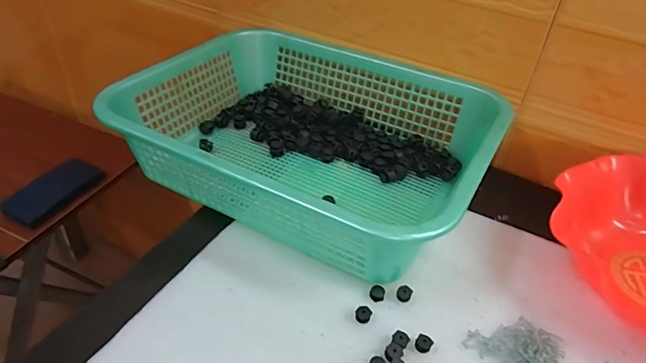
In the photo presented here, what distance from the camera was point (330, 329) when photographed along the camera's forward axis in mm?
399

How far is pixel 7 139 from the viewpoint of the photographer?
1214mm

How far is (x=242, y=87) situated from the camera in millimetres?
667

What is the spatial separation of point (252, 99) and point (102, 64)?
51.9cm

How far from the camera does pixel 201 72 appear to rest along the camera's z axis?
0.60 meters

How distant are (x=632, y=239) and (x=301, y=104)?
41.6 cm

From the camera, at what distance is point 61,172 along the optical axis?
816mm

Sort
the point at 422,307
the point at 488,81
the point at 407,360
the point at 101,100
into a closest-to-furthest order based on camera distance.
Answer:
the point at 407,360
the point at 422,307
the point at 101,100
the point at 488,81

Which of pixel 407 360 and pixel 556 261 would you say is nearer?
pixel 407 360

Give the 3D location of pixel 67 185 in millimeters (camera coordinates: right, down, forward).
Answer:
(-437, 7, 793)

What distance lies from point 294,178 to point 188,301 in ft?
0.62

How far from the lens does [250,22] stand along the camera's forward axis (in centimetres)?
67.5

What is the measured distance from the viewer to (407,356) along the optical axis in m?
0.38

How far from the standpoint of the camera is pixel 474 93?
0.54 metres

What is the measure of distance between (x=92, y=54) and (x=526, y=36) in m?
0.85

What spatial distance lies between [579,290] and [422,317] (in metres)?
0.16

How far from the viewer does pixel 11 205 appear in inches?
29.47

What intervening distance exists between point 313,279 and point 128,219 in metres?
1.21

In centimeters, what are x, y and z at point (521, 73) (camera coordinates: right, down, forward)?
(22.5, -12.3, 52.6)

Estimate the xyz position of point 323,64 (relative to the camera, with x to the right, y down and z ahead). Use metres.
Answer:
(0.000, -0.162, 0.640)

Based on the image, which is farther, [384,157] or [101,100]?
[384,157]

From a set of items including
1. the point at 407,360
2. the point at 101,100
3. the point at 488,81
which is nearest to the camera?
the point at 407,360
